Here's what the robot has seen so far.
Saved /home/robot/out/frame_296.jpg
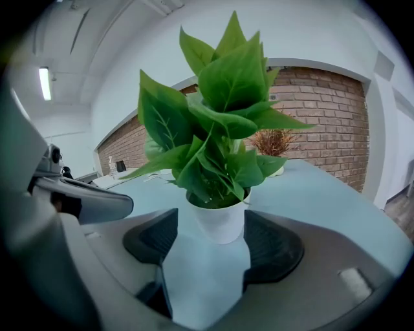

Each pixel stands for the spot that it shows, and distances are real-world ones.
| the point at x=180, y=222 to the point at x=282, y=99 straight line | 83.5 cm |
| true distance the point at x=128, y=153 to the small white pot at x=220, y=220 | 163.8 cm |
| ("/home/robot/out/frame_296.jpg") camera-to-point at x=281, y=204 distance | 20.0 cm |
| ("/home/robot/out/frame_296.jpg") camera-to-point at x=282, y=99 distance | 47.9 cm |
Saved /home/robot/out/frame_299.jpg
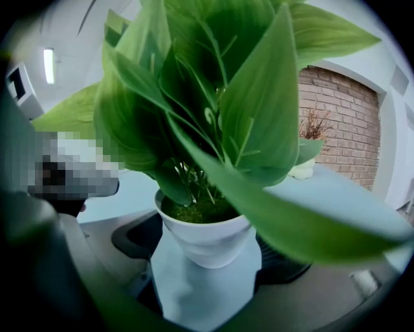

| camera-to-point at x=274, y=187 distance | 25.1 cm |
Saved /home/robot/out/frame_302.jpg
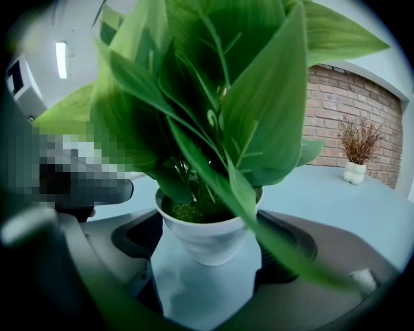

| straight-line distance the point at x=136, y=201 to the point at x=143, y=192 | 5.6 cm |
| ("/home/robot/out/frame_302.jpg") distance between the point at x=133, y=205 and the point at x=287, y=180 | 48.8 cm |
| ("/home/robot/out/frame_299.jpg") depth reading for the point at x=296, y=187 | 23.0 cm |
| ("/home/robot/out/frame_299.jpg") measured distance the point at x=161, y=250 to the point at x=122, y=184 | 37.6 cm |
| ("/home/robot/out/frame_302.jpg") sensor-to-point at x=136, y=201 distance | 22.1 cm |
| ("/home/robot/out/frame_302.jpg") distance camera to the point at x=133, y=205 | 20.7 cm |
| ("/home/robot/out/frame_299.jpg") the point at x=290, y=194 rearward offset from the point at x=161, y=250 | 10.1 cm |
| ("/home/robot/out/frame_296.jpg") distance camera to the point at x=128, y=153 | 121.5 cm |
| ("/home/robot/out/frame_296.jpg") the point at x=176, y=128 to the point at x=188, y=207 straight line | 23.0 cm |
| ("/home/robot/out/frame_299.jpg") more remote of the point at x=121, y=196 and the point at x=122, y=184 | the point at x=122, y=184 |
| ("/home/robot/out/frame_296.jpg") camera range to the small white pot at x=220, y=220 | 11.5 cm |
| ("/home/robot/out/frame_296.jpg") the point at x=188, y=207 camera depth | 25.8 cm |
